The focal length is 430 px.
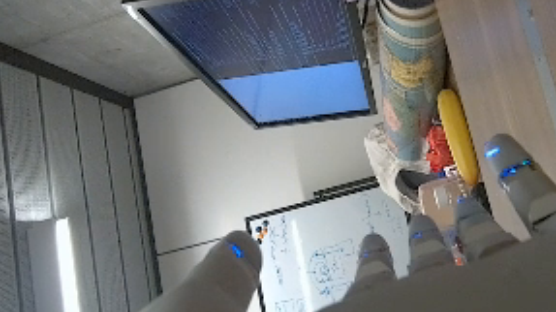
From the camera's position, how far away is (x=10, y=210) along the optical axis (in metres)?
1.774

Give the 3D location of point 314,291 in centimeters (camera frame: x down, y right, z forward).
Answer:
(57.3, 18.0, 195.9)

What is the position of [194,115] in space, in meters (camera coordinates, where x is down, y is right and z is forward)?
(-0.214, -0.460, 2.569)

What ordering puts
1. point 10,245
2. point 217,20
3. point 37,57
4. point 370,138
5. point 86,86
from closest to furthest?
point 217,20
point 370,138
point 10,245
point 37,57
point 86,86

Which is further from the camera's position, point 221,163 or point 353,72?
point 221,163

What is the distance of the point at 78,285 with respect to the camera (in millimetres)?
1976

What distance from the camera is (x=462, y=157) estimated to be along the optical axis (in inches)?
26.47

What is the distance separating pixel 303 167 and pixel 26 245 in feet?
4.139

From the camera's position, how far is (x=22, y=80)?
6.494ft

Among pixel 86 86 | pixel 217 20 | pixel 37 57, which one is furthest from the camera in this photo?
pixel 86 86

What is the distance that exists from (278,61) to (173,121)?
183.5cm

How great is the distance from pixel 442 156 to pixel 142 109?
2.157 meters

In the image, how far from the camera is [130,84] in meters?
2.496

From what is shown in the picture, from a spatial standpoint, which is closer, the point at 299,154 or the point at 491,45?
the point at 491,45

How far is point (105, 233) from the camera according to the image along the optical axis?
7.262 ft

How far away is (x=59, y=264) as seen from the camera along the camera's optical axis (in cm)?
176.6

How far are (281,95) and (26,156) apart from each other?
1.357 meters

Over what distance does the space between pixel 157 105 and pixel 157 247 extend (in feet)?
2.471

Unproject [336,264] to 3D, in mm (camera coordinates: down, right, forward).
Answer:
(456, 276, 1937)

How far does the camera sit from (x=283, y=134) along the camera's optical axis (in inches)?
94.60

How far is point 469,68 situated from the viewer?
0.415m

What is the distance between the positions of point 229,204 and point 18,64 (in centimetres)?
112.5

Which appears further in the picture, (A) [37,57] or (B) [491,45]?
(A) [37,57]
